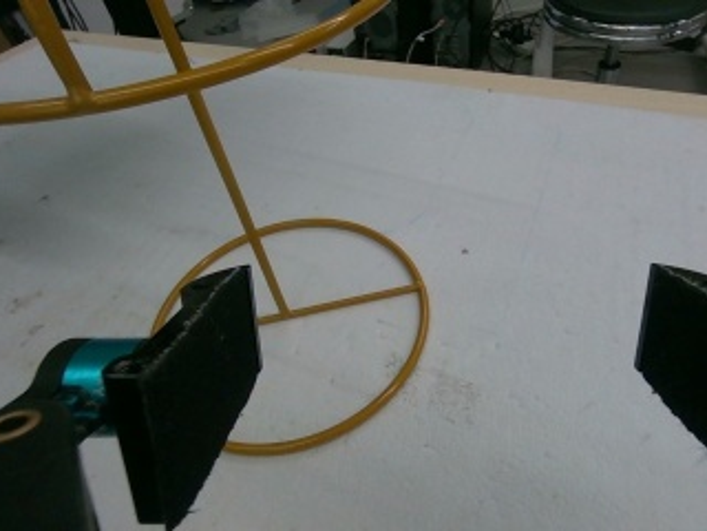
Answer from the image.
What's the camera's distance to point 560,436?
8.2 inches
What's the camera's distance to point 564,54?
68.9 inches
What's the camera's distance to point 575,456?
8.0 inches
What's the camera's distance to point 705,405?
3.1 inches
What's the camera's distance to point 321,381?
9.8 inches
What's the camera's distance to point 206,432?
3.1 inches
